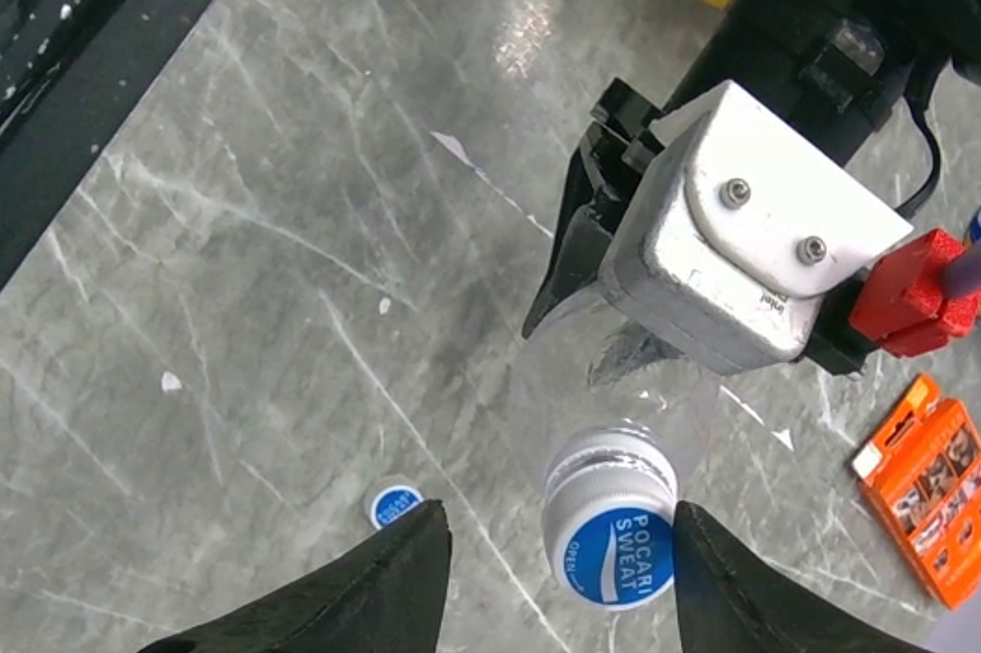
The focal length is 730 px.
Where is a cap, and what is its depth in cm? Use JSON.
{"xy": [613, 484], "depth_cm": 15.2}
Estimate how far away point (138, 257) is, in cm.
32.3
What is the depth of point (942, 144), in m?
0.514
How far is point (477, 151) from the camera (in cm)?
37.5
